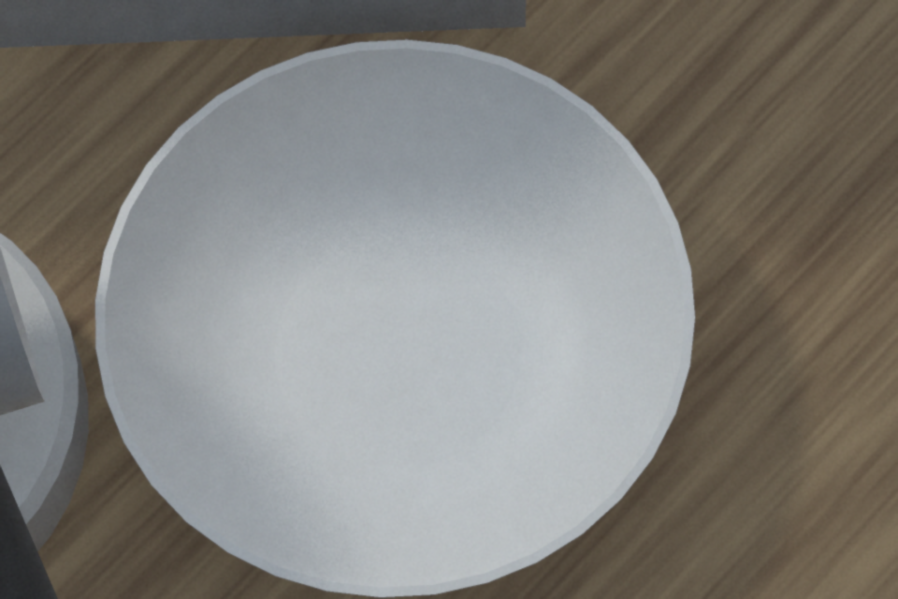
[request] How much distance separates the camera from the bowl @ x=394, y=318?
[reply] 41.0 inches
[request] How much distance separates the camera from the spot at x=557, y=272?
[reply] 41.0 inches
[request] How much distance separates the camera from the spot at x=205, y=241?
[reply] 40.9 inches
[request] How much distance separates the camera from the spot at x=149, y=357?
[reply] 40.0 inches
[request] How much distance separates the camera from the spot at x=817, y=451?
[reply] 40.4 inches
